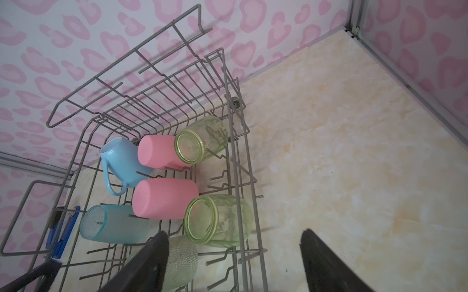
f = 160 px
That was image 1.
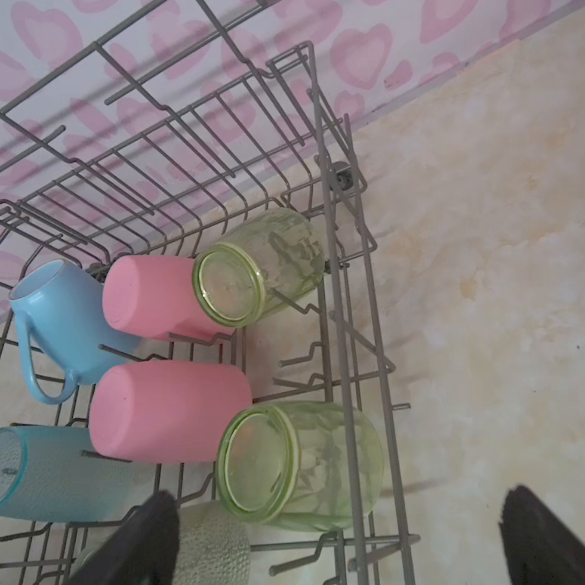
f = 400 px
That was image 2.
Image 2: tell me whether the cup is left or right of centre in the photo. left
